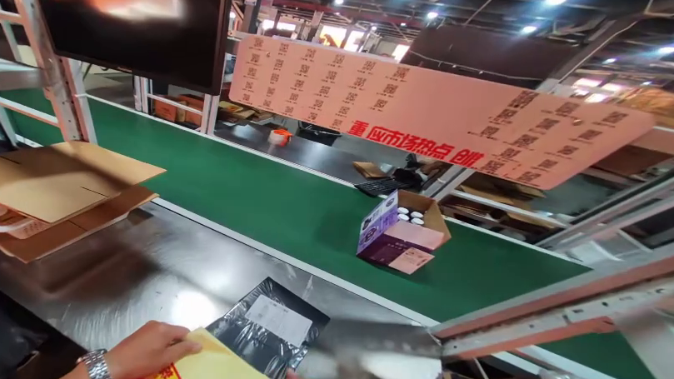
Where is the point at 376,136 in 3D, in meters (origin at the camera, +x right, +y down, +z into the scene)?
(0.060, -0.128, 0.558)

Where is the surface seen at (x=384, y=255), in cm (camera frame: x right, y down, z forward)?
(16.3, 34.0, 112.2)

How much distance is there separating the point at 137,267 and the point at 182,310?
1.085 feet

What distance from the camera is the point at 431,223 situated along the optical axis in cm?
116.0

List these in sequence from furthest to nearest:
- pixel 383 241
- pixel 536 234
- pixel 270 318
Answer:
pixel 536 234 > pixel 383 241 > pixel 270 318

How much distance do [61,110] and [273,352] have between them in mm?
1115

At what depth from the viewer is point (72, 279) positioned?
2.015ft

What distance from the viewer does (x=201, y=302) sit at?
64.0 cm

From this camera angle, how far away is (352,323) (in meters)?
0.817

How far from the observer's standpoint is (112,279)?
681 millimetres

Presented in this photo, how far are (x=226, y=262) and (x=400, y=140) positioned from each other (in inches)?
27.38

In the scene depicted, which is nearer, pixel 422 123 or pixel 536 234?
pixel 422 123

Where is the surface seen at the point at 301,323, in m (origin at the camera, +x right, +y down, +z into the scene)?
(-0.075, 0.385, 0.557)

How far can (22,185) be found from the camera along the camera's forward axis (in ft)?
1.469

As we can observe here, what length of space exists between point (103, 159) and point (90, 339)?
69.4 cm

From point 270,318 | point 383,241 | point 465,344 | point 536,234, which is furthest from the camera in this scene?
point 536,234

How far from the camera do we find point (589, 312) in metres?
0.696

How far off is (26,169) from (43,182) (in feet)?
0.375

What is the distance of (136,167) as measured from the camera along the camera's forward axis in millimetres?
691

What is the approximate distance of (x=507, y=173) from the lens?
0.575m

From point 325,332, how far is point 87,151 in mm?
1097

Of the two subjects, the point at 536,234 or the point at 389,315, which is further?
the point at 536,234

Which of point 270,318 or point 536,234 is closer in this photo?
point 270,318
